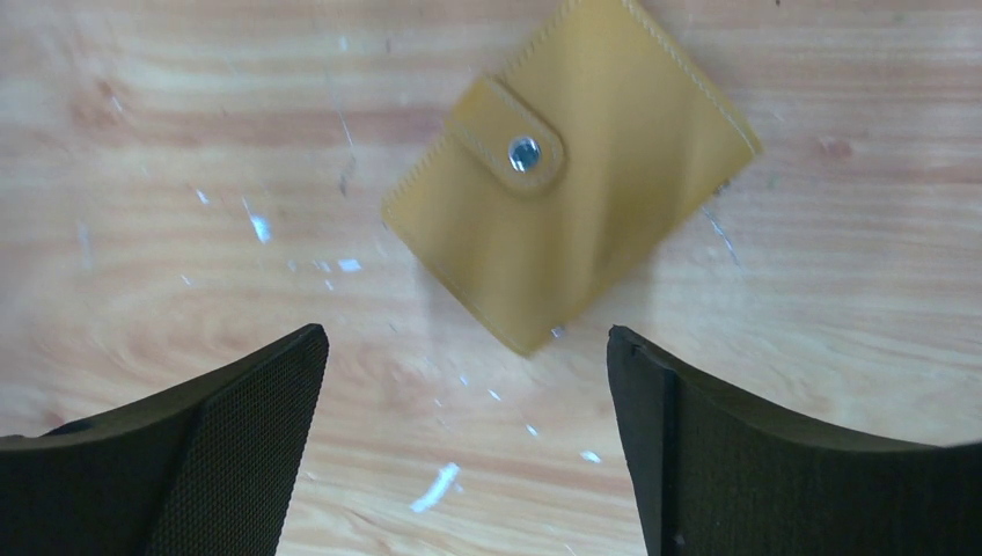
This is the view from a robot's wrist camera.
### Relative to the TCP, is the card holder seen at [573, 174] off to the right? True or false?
true

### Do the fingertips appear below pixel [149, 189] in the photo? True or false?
True.

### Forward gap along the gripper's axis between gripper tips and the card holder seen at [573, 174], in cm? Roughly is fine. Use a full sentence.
The card holder seen at [573, 174] lies ahead of the gripper tips, along the gripper axis, by 4 cm.

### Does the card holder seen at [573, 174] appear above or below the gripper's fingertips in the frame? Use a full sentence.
The card holder seen at [573, 174] appears above the gripper's fingertips in the frame.

